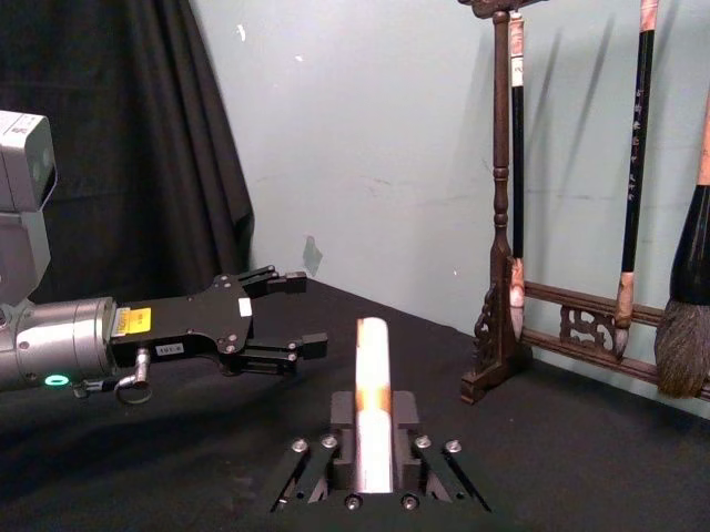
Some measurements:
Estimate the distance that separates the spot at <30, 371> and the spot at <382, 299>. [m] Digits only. 0.453
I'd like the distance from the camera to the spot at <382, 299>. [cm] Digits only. 65.6
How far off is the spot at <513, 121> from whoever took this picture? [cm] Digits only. 34.1
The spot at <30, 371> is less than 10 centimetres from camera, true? no
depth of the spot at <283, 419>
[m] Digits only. 0.405
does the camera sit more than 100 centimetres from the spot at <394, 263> no
